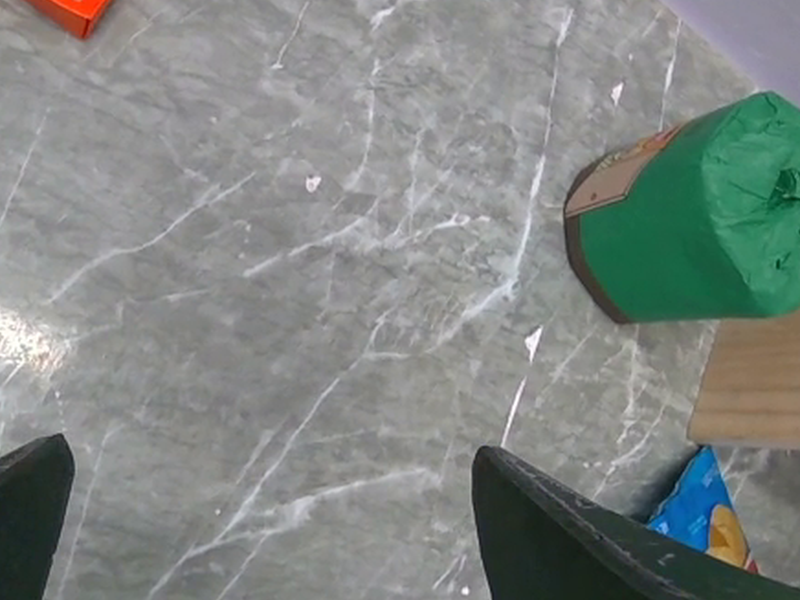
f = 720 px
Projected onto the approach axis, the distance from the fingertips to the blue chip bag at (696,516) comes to 0.14 metres.
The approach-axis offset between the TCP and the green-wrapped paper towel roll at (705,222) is 0.22 metres.
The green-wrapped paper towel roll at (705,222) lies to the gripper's right.
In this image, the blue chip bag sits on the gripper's right.
